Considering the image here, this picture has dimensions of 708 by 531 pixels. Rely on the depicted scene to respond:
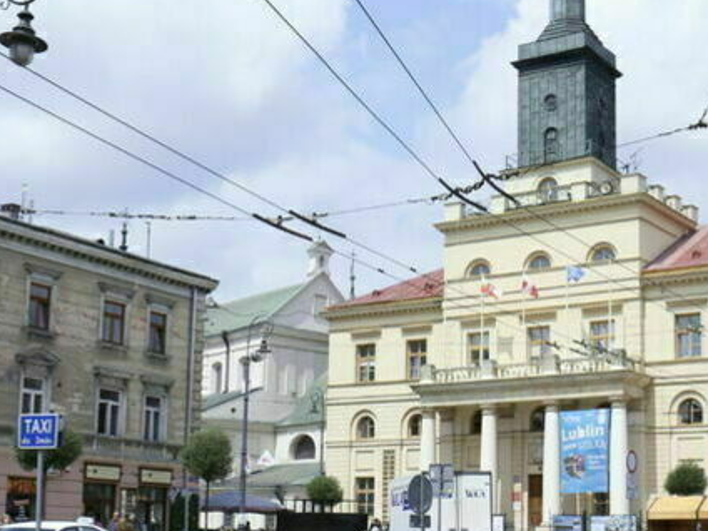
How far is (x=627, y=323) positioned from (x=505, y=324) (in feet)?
22.4

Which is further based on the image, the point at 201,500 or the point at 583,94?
the point at 583,94

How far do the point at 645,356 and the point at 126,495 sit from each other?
2634cm

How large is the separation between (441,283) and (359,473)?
11.5 meters

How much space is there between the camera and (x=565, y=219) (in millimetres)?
61533

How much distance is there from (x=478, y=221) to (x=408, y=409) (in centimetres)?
1124

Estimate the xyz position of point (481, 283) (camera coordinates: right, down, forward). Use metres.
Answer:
(6.70, 0.92, 64.37)

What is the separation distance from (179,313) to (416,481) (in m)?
26.9

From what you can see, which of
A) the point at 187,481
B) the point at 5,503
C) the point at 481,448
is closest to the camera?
the point at 5,503

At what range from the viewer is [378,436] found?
223ft

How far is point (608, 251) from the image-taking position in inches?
2383

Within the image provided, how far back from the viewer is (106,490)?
1782 inches

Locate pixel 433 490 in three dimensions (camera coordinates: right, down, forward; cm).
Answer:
(166, 470, 2567)

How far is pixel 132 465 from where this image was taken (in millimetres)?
46201

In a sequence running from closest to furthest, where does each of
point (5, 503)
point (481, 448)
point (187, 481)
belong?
point (5, 503), point (187, 481), point (481, 448)

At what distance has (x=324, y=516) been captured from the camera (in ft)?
133

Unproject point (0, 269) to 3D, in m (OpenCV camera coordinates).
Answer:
(-11.78, 0.16, 42.32)

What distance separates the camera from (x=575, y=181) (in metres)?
62.6

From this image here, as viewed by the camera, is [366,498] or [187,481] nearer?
[187,481]

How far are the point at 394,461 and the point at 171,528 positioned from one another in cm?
2150

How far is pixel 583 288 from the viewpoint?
61057mm

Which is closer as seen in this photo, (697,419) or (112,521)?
(112,521)

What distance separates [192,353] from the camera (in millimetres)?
49660
